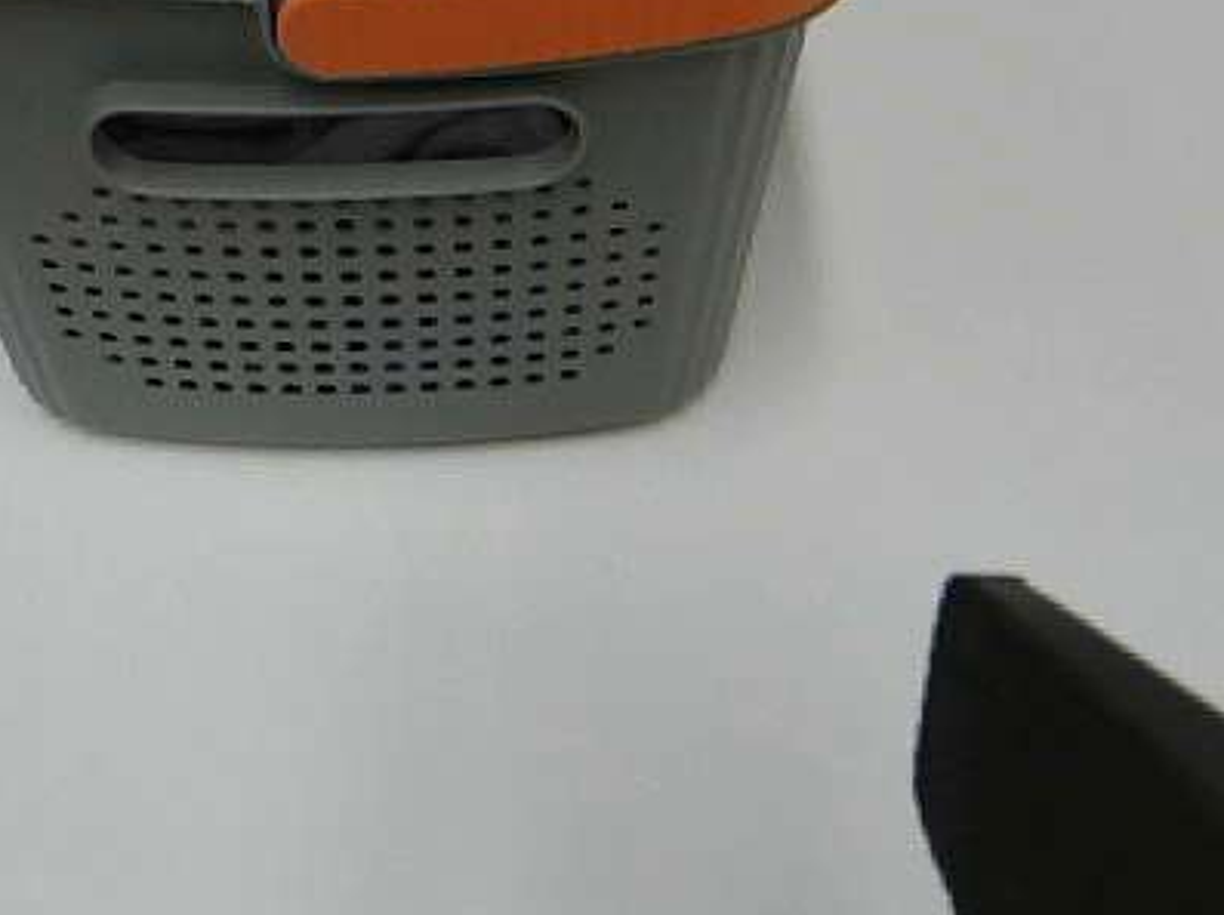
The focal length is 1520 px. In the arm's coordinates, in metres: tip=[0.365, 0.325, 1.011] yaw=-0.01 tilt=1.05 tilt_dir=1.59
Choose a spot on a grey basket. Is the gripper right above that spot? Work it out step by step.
Grey basket: pixel (544, 294)
Spot straight below the gripper: below the picture
Error right in the picture: about 0.028 m
Error up in the picture: about 0.214 m
Picture right, in the arm's axes = (cos(yaw), sin(yaw)) = (cos(-0.01), sin(-0.01)) = (1.000, -0.010)
Picture up, in the arm's axes = (-sin(yaw), cos(yaw)) = (0.010, 1.000)
Move = error right * picture right + error up * picture up = 0.028 * (1.000, -0.010) + 0.214 * (0.010, 1.000) = (0.030, 0.214) m
Target = tip + move = (0.365, 0.325) + (0.030, 0.214) = (0.395, 0.539) m
Length of the move = sqrt(0.030^2 + 0.214^2) = 0.216 m
Lined up (within 0.02 m)? 0.216 >= 0.02, so no
